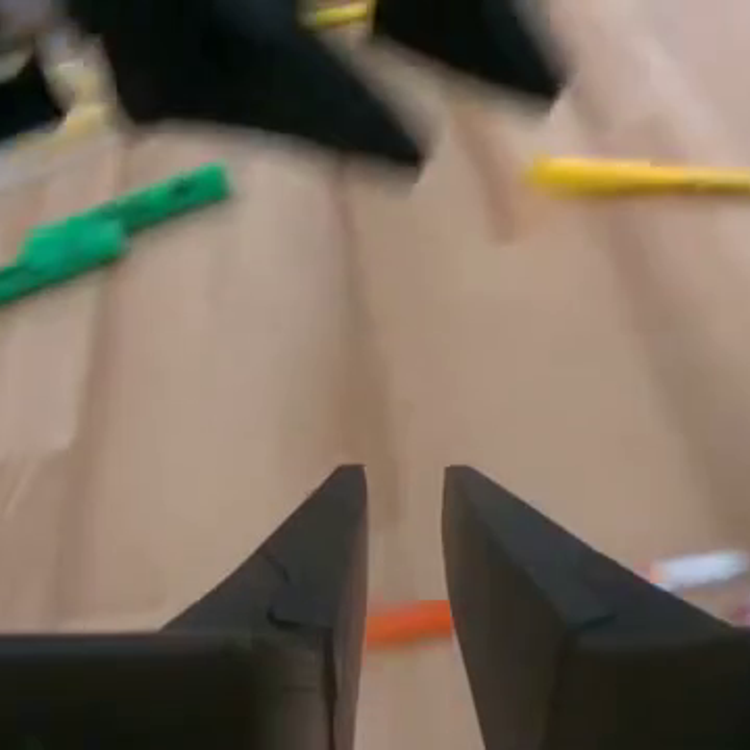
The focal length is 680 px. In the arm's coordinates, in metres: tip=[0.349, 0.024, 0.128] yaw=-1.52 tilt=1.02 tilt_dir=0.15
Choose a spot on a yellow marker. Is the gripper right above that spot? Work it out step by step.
Yellow marker: at (565, 176)
Spot straight below the gripper: (444, 693)
Offset right in the picture ≈ 0.082 m
Offset up in the picture ≈ 0.238 m
Picture right, in the arm's axes = (cos(yaw), sin(yaw)) = (cos(-1.52), sin(-1.52)) = (0.051, -0.999)
Picture up, in the arm's axes = (-sin(yaw), cos(yaw)) = (0.999, 0.051)
Move = offset right × picture right + offset up × picture up = 0.082 × (0.051, -0.999) + 0.238 × (0.999, 0.051) = (0.242, -0.070) m
New position = tip + move = (0.349, 0.024) + (0.242, -0.070) = (0.591, -0.046) m
Length of the move = √(0.242² + (-0.070)²) = 0.252 m
Lined up (within 0.02 m)? 0.252 ≥ 0.02, so no
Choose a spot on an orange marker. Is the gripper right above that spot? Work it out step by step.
Orange marker: at (417, 621)
Spot straight below the gripper: (444, 693)
Offset right in the picture ≈ -0.007 m
Offset up in the picture ≈ 0.022 m
Picture right, in the arm's axes = (cos(yaw), sin(yaw)) = (cos(-1.52), sin(-1.52)) = (0.051, -0.999)
Picture up, in the arm's axes = (-sin(yaw), cos(yaw)) = (0.999, 0.051)
Move = offset right × picture right + offset up × picture up = -0.007 × (0.051, -0.999) + 0.022 × (0.999, 0.051) = (0.022, 0.008) m
New position = tip + move = (0.349, 0.024) + (0.022, 0.008) = (0.371, 0.032) m
Length of the move = √(0.022² + 0.008²) = 0.023 m
Lined up (within 0.02 m)? 0.023 ≥ 0.02, so no
